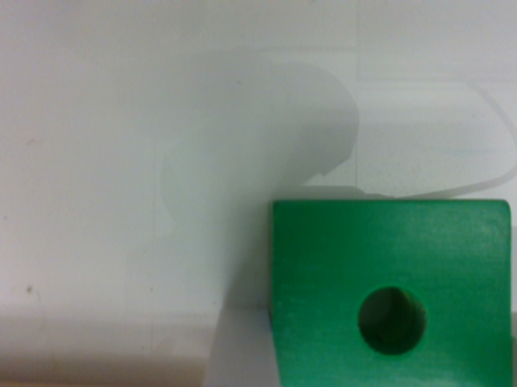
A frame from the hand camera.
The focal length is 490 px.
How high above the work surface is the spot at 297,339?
3.0 centimetres

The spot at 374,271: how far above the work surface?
3.1 centimetres

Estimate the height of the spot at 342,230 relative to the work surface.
3.1 centimetres

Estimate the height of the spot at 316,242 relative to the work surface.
3.1 centimetres

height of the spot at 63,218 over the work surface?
0.0 centimetres

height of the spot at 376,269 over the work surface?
3.1 centimetres

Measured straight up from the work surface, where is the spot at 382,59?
0.0 centimetres

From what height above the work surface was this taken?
15.1 centimetres

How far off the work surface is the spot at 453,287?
3.1 centimetres

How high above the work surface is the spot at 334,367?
3.0 centimetres

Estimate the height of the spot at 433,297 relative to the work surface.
3.1 centimetres

